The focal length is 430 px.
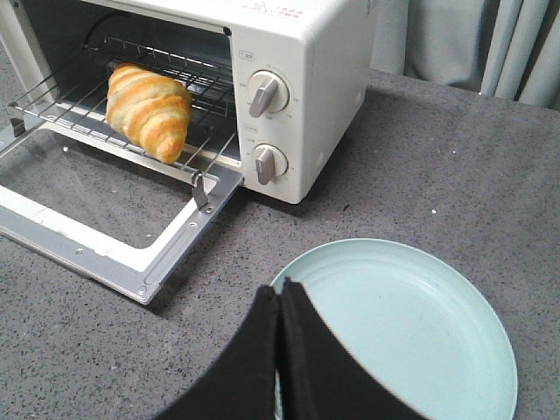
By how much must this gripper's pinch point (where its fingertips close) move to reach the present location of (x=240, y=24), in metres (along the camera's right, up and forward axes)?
(-0.033, 0.162, 0.201)

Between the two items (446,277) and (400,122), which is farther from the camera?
(400,122)

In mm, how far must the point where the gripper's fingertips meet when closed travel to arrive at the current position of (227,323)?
268

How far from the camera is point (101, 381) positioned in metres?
0.337

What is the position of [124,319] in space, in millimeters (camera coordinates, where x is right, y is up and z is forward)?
(-137, -103, 373)

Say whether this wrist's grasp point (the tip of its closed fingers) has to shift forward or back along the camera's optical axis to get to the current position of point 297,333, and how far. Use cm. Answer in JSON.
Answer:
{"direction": "back", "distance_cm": 3.1}

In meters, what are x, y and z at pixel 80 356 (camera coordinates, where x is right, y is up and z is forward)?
(-0.165, -0.127, 0.351)

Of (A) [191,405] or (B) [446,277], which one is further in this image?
(B) [446,277]

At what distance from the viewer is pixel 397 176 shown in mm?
500

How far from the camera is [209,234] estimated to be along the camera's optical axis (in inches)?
17.19

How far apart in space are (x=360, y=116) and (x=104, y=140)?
32.3 centimetres

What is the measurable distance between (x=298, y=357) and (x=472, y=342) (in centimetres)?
32.0

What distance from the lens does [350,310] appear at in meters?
0.374

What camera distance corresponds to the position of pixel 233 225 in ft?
1.463

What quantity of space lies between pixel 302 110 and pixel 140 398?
0.256 meters

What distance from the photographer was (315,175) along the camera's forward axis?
439 millimetres

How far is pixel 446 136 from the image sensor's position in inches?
21.73

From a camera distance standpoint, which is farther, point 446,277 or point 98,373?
point 446,277

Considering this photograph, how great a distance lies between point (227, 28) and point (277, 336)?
29.1 cm

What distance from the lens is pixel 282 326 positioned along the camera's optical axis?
91 millimetres

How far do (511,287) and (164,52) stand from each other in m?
0.510

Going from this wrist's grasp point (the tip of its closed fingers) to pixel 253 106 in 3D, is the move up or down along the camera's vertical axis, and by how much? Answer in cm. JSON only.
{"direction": "up", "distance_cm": 10.6}

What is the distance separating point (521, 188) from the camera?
48.6cm

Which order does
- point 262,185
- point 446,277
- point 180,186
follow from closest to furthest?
point 446,277
point 262,185
point 180,186

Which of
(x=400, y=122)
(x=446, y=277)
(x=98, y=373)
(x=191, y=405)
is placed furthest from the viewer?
(x=400, y=122)

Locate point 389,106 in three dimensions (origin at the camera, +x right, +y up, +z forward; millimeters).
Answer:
(147, 131, 596)

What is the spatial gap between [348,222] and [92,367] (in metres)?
0.269
